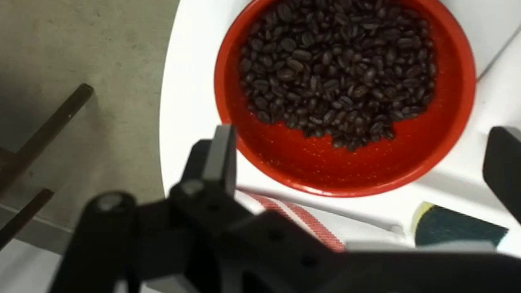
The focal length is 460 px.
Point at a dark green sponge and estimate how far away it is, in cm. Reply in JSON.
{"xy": [459, 226], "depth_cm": 37.0}
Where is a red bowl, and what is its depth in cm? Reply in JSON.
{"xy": [337, 169], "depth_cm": 33.5}
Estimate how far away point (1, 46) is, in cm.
129.5
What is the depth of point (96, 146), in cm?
140.5
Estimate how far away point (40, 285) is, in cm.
141.4
